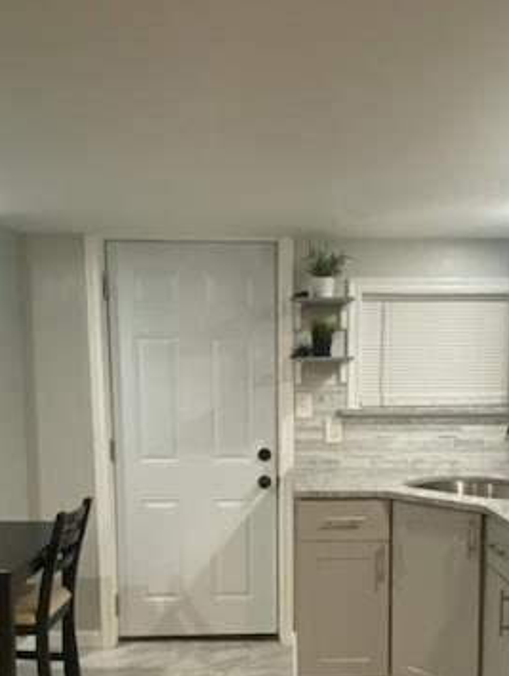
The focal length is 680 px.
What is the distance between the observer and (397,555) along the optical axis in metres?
2.65

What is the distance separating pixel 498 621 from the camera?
223cm

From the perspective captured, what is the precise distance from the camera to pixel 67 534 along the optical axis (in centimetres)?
267

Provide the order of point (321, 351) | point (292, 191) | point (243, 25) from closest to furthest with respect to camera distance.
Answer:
point (243, 25) < point (292, 191) < point (321, 351)

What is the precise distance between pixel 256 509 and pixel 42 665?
127 cm

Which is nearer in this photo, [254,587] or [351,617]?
[351,617]

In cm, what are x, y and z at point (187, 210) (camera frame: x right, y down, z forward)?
(-26, -50, 296)

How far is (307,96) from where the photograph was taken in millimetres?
1699

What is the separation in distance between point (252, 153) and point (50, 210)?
117cm

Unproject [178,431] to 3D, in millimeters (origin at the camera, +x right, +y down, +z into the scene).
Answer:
(-377, 499, 3441)

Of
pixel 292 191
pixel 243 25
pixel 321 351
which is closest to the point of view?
pixel 243 25

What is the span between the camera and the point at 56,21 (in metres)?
1.38

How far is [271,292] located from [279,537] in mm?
1246

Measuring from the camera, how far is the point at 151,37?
1429 millimetres

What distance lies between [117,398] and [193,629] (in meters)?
1.25

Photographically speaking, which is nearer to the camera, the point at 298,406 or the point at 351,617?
the point at 351,617

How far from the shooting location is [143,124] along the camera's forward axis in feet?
6.32

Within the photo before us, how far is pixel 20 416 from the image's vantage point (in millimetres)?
3355

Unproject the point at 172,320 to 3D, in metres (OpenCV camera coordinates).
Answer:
(-0.39, -0.05, 3.46)

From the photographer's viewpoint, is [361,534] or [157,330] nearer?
[361,534]

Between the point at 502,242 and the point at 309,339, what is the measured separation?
1.06 metres

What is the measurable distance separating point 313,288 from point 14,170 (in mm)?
1362

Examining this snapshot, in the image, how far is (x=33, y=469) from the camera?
11.2ft
